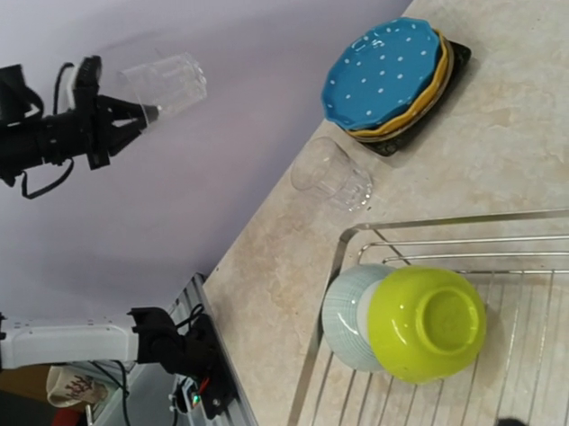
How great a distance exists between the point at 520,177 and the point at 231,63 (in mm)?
501

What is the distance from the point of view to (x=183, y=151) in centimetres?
79.5

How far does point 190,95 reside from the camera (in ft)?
1.928

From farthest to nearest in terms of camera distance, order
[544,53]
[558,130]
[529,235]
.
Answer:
[544,53] > [558,130] > [529,235]

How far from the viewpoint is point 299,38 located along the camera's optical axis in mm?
780

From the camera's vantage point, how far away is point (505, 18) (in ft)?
1.905

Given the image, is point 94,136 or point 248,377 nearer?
point 94,136

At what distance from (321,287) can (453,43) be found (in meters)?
0.384

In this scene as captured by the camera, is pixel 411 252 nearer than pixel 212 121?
Yes

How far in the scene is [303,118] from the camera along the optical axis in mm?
852

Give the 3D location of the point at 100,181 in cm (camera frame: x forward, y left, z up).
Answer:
(76.1, 31.8, 5.5)

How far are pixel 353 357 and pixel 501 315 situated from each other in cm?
15.1

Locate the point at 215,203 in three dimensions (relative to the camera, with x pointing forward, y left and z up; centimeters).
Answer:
(86.4, 13.0, 1.8)

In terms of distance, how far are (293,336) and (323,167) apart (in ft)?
0.802

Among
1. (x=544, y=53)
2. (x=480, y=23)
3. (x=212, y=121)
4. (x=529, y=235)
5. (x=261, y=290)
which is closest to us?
(x=529, y=235)

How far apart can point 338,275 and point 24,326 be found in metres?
0.439

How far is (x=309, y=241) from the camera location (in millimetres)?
693

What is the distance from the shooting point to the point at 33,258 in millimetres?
774

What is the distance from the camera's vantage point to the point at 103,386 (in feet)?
3.127

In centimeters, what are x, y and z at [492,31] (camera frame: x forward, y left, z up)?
(59.1, -29.3, 25.6)

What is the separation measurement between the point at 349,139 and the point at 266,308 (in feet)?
0.981

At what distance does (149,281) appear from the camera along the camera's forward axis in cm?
88.7

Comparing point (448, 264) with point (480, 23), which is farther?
point (480, 23)
